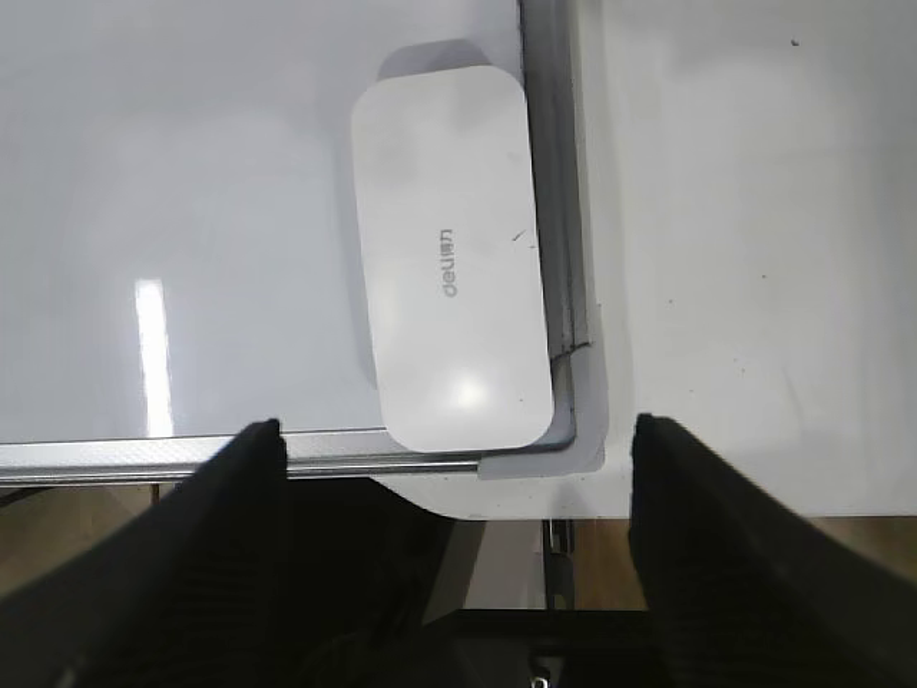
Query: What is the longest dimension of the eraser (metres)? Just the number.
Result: 0.151
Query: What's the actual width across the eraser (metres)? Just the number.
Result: 0.061
